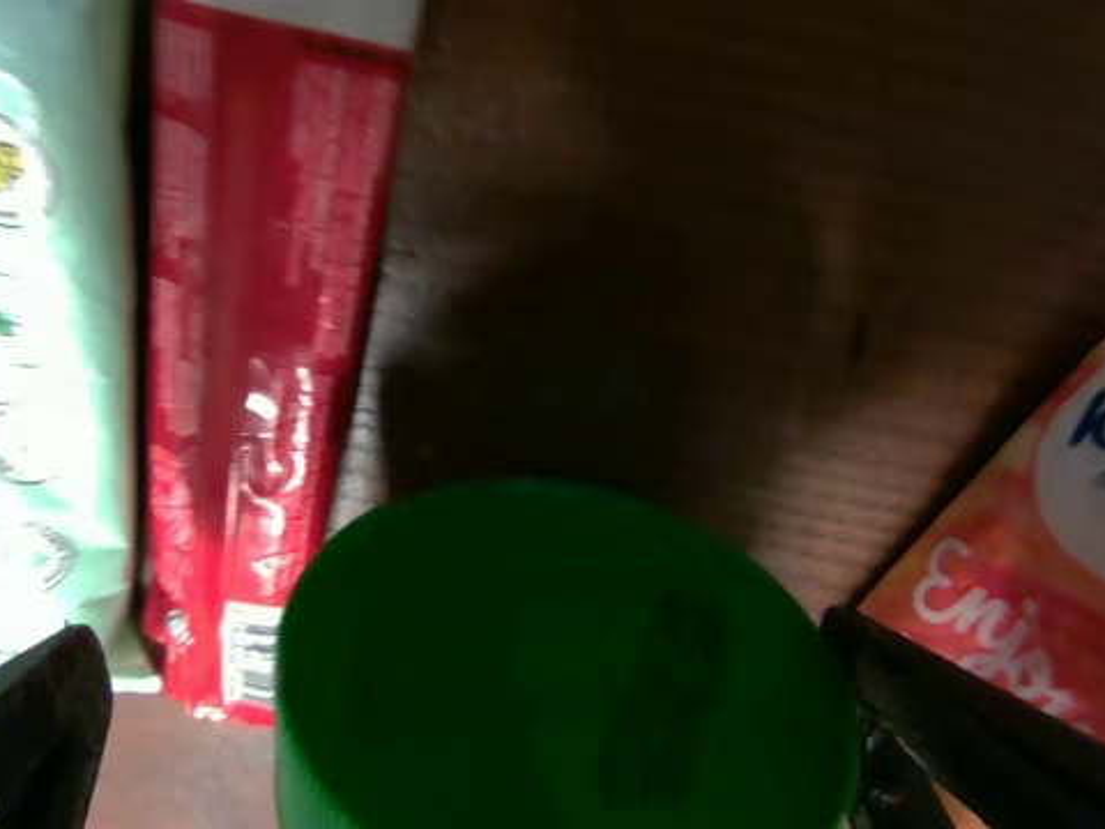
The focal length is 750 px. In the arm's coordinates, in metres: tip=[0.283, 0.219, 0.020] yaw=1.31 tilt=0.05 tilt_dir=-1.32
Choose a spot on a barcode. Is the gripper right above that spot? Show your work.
Barcode: pixel (249, 620)
Spot straight below the gripper: (453, 533)
Error right in the picture ≈ -0.033 m
Error up in the picture ≈ -0.011 m
Picture right, in the arm's axes = (cos(yaw), sin(yaw)) = (cos(1.31), sin(1.31)) = (0.258, 0.966)
Picture up, in the arm's axes = (-sin(yaw), cos(yaw)) = (-0.966, 0.258)
Move = error right * picture right + error up * picture up = -0.033 * (0.258, 0.966) + (-0.011) * (-0.966, 0.258) = (0.002, -0.035) m
New position = tip + move = (0.283, 0.219) + (0.002, -0.035) = (0.285, 0.184) m
Distance to move = sqrt(0.002^2 + (-0.035)^2) = 0.035 m
Lined up (within 0.02 m)? 0.035 >= 0.02, so no
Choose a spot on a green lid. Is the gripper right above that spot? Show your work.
Green lid: pixel (555, 664)
Spot straight below the gripper: (453, 533)
Error right in the picture ≈ 0.012 m
Error up in the picture ≈ 0.012 m, after correcting for the viewing angle (in raw pixels, the point is below the landing spot)
Picture right, in the arm's axes = (cos(yaw), sin(yaw)) = (cos(1.31), sin(1.31)) = (0.258, 0.966)
Picture up, in the arm's axes = (-sin(yaw), cos(yaw)) = (-0.966, 0.258)
Move = error right * picture right + error up * picture up = 0.012 * (0.258, 0.966) + 0.012 * (-0.966, 0.258) = (-0.008, 0.015) m
New position = tip + move = (0.283, 0.219) + (-0.008, 0.015) = (0.275, 0.234) m
Distance to move = sqrt((-0.008)^2 + 0.015^2) = 0.017 m
Lined up (within 0.02 m)? 0.017 < 0.02, so yes
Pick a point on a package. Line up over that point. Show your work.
Package: pixel (279, 70)
Spot straight below the gripper: (453, 533)
Error right in the picture ≈ -0.020 m
Error up in the picture ≈ 0.070 m
Picture right, in the arm's axes = (cos(yaw), sin(yaw)) = (cos(1.31), sin(1.31)) = (0.258, 0.966)
Picture up, in the arm's axes = (-sin(yaw), cos(yaw)) = (-0.966, 0.258)
Move = error right * picture right + error up * picture up = -0.020 * (0.258, 0.966) + 0.070 * (-0.966, 0.258) = (-0.073, -0.001) m
New position = tip + move = (0.283, 0.219) + (-0.073, -0.001) = (0.210, 0.218) m
Distance to move = sqrt((-0.073)^2 + (-0.001)^2) = 0.073 m
Lined up already (within 0.02 m)? 0.073 >= 0.02, so no
